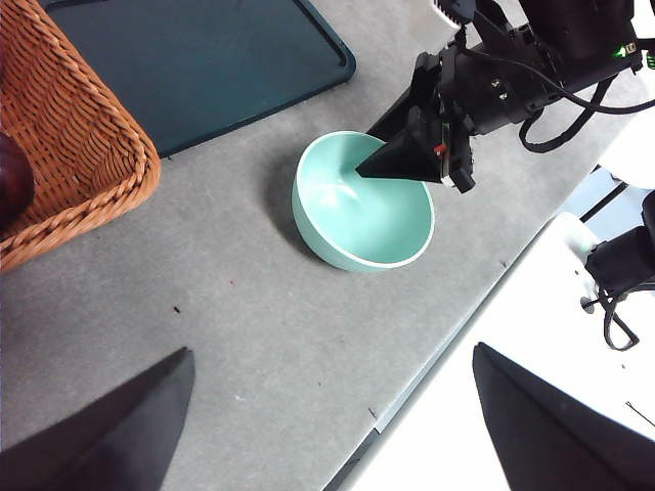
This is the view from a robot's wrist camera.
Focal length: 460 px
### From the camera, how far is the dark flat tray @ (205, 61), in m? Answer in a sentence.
The dark flat tray @ (205, 61) is at a depth of 0.413 meters.

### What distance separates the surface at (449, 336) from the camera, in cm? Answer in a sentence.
In this image, the depth of the surface at (449, 336) is roughly 40.7 centimeters.

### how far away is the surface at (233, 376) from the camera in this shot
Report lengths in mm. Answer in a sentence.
Seen from the camera, the surface at (233, 376) lies at a depth of 314 millimeters.

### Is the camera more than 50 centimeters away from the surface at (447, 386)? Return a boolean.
False

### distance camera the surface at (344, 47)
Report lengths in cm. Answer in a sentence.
The z-distance from the camera to the surface at (344, 47) is 49.7 centimeters.

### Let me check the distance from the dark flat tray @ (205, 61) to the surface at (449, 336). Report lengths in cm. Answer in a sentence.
As the crow flies, the dark flat tray @ (205, 61) to the surface at (449, 336) is 32.4 centimeters.

